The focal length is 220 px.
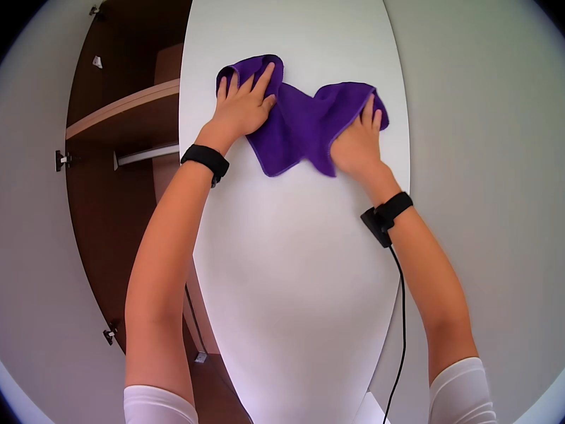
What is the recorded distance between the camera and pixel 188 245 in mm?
223

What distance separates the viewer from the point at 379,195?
287 millimetres

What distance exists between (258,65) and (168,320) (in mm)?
404

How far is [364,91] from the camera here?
0.327 metres

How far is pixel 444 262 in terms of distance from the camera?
0.232 meters

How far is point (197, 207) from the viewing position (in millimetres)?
236

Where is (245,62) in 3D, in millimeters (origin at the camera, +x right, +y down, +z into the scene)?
(-68, -272, 323)

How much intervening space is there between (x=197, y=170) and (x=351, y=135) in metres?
0.241

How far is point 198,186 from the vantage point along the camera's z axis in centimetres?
23.5

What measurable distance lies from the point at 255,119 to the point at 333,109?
5.07 inches

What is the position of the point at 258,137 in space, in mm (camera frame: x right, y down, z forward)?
(-42, -129, 360)

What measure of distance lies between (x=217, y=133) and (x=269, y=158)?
0.379 feet

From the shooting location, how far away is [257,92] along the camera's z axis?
1.083ft

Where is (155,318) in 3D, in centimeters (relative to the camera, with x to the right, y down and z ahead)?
(-12.4, 10.0, 16.6)

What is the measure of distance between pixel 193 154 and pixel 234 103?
131 millimetres

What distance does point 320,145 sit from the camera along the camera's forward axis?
342 mm

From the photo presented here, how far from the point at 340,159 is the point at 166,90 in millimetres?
376

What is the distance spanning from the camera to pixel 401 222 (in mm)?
266
